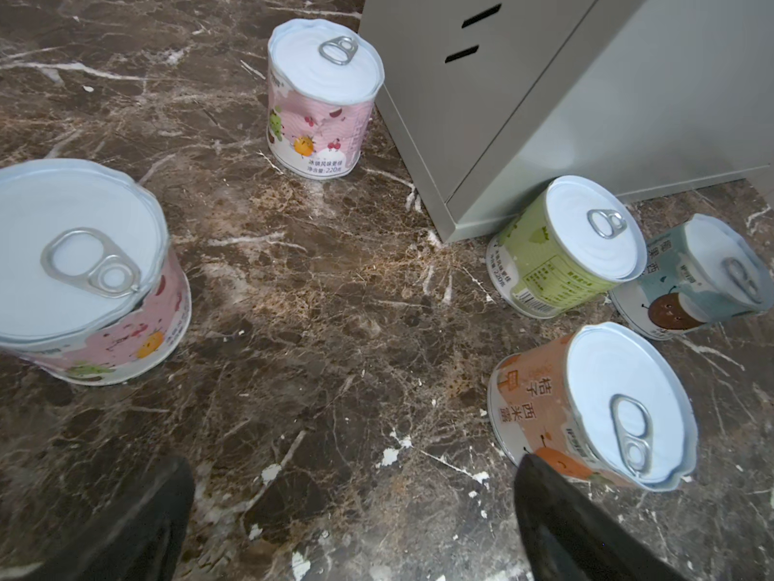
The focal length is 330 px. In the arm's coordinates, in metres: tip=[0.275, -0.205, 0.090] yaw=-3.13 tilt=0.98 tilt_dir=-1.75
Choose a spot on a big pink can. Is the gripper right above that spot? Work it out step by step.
Big pink can: pixel (41, 267)
Spot straight below the gripper: (304, 477)
Gap right in the image ≈ -0.108 m
Gap up in the image ≈ 0.063 m
Image right, in the arm's axes = (cos(yaw), sin(yaw)) = (cos(-3.13), sin(-3.13)) = (-1.000, -0.012)
Image up, in the arm's axes = (-sin(yaw), cos(yaw)) = (0.012, -1.000)
Move = gap right · image right + gap up · image up = -0.108 · (-1.000, -0.012) + 0.063 · (0.012, -1.000) = (0.109, -0.062) m
Goal = tip + move = (0.275, -0.205) + (0.109, -0.062) = (0.384, -0.267) m
Distance to move = √(0.109² + (-0.062)²) = 0.125 m
Lined up (within 0.02 m)? 0.125 ≥ 0.02, so no
